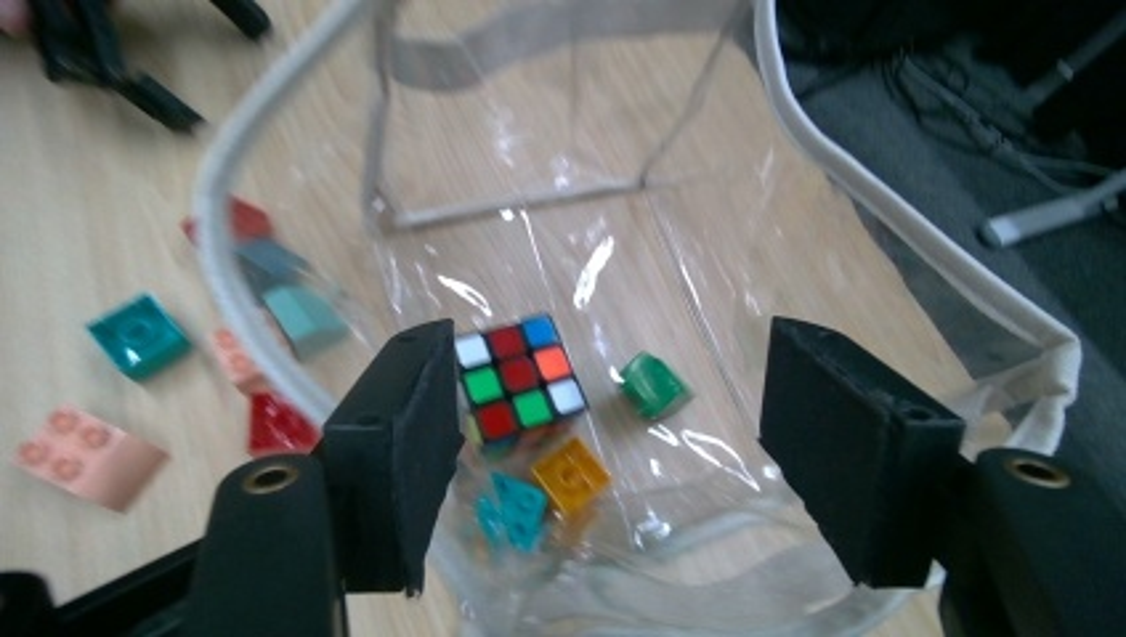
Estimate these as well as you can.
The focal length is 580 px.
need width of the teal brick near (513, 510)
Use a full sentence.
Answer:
The real width of the teal brick near (513, 510) is roughly 3.5 cm.
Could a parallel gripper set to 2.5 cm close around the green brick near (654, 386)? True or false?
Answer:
false
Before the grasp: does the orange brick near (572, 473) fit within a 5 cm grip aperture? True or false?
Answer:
true
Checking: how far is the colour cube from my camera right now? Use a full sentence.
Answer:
The colour cube has a depth from the camera of 28.5 cm.
